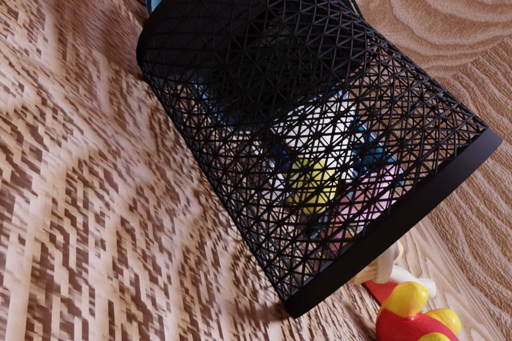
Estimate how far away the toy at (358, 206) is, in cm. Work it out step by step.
Edge pixels: (323, 236), (400, 167)
True span parallel to the image plane ≈ 13.3 cm
Apparent span = √((400 − 323)² + (236 − 167)²) = 103 px
Focal length ≈ 560 px
Distance = focal length × true span ÷ apparent span = 560 × 13.3 ÷ 103 = 72.3 cm
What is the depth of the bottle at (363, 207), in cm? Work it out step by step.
Edge pixels: (327, 235), (398, 169)
True span parallel to the image plane ≈ 14.3 cm
Apparent span = √((398 − 327)² + (235 − 169)²) = 97 px
Distance = focal length × true span ÷ apparent span = 560 × 14.3 ÷ 97 = 82.6 cm
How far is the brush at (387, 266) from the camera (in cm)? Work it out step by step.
Edge pixels: (390, 246), (433, 298)
True span parallel to the image plane ≈ 8.2 cm
Apparent span = √((433 − 390)² + (298 − 246)²) = 67 px
Distance = focal length × true span ÷ apparent span = 560 × 8.2 ÷ 67 = 68.5 cm
